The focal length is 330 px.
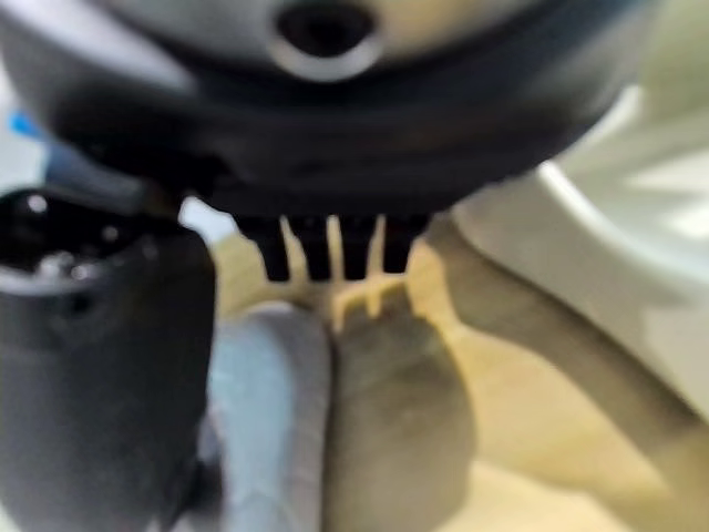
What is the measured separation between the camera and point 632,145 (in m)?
0.169

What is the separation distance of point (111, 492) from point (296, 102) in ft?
0.252

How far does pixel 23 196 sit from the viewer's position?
1.98 inches

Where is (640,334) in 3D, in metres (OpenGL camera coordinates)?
(0.078, -0.016, -0.091)

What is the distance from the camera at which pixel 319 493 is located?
0.102 m

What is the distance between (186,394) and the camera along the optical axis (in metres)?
0.072

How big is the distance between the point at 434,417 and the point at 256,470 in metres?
0.058

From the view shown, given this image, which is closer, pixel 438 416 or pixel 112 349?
pixel 112 349

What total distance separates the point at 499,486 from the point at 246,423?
0.075 meters

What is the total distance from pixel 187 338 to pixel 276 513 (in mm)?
55

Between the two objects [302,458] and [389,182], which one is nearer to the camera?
[389,182]

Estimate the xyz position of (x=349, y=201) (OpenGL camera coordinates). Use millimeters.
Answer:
(-1, 15, -67)

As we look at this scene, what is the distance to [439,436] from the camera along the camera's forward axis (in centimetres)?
10.8

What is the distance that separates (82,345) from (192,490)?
0.192 ft

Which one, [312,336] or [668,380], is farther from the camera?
[312,336]

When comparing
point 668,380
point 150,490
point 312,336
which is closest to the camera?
point 150,490

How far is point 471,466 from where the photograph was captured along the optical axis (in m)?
0.099

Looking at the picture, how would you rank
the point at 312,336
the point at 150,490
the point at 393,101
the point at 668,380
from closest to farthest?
the point at 393,101, the point at 150,490, the point at 668,380, the point at 312,336

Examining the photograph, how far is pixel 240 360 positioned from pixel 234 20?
3.94 inches

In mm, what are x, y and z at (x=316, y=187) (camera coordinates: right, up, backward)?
(-7, 16, -61)

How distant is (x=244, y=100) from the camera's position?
45 mm

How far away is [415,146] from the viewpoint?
0.052 meters

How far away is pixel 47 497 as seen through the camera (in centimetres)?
5.7
